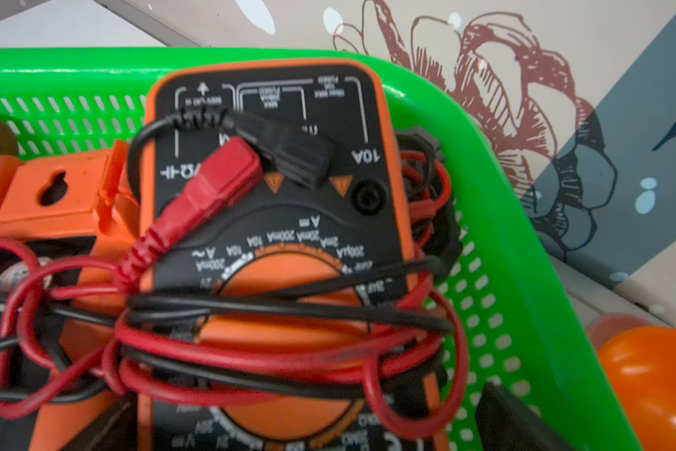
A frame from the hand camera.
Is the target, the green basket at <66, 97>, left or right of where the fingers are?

left

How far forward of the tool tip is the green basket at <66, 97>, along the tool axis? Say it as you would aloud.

eleven centimetres

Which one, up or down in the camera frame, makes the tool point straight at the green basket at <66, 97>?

up

